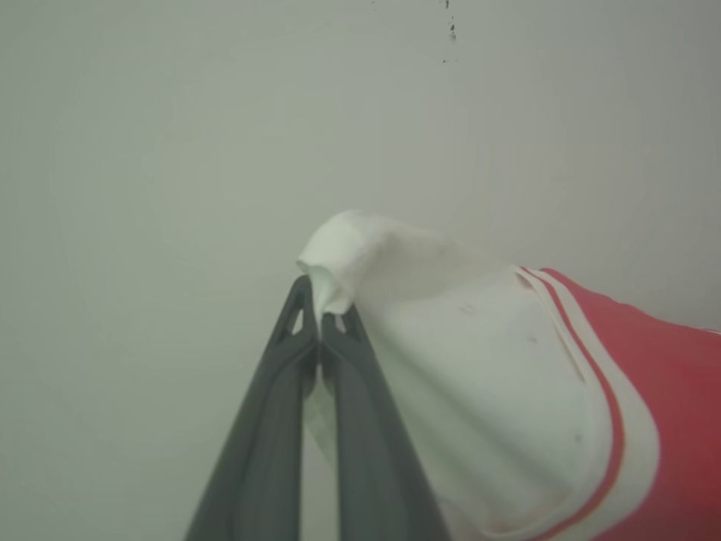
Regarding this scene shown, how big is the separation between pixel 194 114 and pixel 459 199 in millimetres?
256

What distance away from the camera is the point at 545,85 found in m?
0.347

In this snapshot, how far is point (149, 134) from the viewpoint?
0.330 meters

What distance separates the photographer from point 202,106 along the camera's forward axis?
0.332 metres

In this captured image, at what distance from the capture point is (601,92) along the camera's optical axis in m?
0.333

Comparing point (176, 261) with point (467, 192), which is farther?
point (176, 261)

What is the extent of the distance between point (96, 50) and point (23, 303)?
0.262 meters

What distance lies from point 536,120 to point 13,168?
1.634ft

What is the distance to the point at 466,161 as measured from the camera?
0.331 meters

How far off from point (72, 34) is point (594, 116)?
0.488m

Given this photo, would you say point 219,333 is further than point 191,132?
Yes

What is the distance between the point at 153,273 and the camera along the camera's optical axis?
361 millimetres

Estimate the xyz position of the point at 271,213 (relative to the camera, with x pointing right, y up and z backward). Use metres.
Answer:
(-0.088, 0.057, -0.354)

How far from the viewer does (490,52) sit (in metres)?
0.349

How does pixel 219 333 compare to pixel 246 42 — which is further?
pixel 219 333

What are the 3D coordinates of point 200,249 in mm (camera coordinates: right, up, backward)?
(-163, 22, -363)

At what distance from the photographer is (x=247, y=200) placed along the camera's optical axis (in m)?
0.352

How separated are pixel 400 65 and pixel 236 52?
0.157 m

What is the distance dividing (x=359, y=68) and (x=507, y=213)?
0.194m

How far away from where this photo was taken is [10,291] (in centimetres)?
33.5

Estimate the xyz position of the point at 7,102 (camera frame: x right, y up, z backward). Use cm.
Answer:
(-33.7, 16.0, -30.6)
